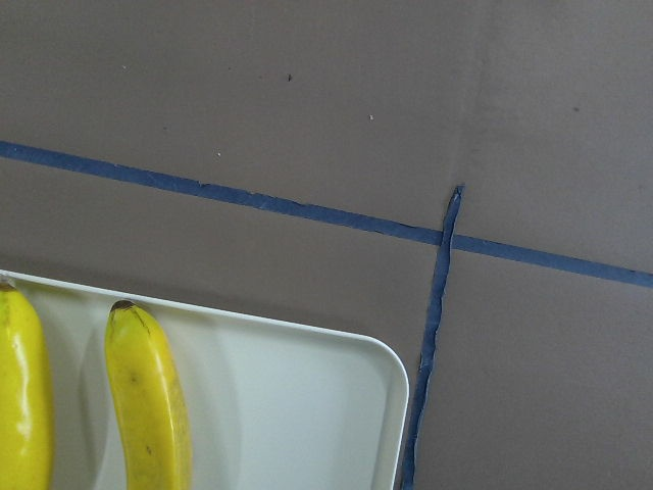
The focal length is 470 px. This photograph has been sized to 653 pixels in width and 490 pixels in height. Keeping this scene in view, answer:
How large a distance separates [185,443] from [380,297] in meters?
0.15

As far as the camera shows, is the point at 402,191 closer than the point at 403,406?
No

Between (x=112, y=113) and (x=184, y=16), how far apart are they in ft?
0.26

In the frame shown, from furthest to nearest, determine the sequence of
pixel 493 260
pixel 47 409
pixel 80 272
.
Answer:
pixel 493 260, pixel 80 272, pixel 47 409

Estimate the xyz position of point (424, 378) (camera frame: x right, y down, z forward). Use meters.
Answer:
(0.065, 0.087, 0.315)

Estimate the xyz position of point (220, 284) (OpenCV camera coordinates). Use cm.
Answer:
(-6.8, 2.3, 30.5)

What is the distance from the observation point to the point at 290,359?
0.30 meters

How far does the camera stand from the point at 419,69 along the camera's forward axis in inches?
12.91

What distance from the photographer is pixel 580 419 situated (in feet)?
1.07

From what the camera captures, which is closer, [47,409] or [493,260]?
[47,409]

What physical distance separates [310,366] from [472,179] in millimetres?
168

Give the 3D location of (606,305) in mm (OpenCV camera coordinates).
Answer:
(196, 41, 333)

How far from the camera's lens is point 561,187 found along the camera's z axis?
334mm

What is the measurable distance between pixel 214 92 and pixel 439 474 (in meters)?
0.29

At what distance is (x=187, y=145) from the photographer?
30.8 centimetres

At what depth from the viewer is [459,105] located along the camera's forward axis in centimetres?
32.9

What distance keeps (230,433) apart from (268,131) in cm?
19.5

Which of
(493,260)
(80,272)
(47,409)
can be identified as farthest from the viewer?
(493,260)

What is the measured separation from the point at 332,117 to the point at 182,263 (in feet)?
0.45

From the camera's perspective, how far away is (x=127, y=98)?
30.6cm

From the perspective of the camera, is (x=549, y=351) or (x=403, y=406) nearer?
(x=403, y=406)

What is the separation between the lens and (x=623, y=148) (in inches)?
13.42

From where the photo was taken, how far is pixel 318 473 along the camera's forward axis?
0.30 meters
